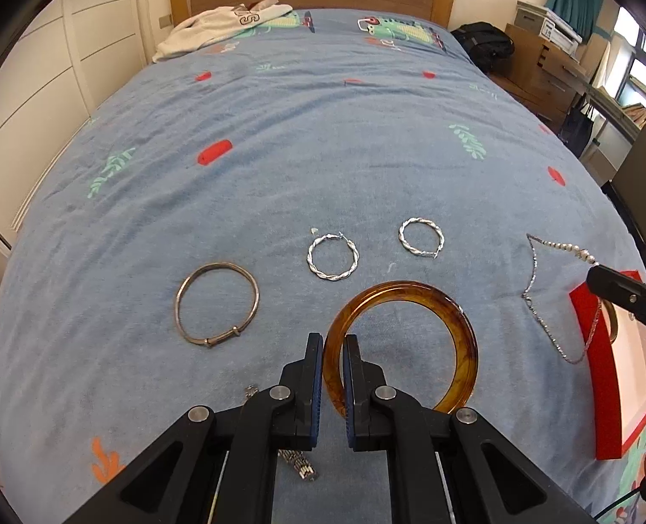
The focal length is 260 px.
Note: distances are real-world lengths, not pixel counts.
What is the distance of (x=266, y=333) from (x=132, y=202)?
0.722 feet

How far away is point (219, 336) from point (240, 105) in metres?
0.344

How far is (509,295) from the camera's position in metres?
0.185

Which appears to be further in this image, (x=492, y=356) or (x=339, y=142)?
(x=339, y=142)

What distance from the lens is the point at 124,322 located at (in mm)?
166

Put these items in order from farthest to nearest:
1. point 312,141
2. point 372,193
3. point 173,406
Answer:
point 312,141 → point 372,193 → point 173,406

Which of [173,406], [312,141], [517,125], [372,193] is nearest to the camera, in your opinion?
[173,406]

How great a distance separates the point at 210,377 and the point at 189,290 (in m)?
0.070

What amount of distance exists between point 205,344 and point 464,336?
6.37 inches

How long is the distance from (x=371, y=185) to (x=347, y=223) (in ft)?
0.180

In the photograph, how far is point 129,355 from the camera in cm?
15.4

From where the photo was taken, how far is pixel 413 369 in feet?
0.520

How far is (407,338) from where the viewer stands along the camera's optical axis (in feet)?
0.556

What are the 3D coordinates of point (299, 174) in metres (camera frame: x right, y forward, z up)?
(-0.023, 0.251, 0.088)

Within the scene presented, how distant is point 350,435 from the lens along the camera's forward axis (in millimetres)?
66

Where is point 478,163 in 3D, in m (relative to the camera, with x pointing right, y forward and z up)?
(0.205, 0.289, 0.134)

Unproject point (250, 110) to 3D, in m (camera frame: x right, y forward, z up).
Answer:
(-0.106, 0.325, 0.220)

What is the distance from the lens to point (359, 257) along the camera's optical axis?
201 millimetres

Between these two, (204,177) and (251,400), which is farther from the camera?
(204,177)

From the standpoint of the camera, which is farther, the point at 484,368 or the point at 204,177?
the point at 204,177

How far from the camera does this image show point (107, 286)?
181mm

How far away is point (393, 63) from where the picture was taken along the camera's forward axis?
518mm

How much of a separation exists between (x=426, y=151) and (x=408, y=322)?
22.4cm
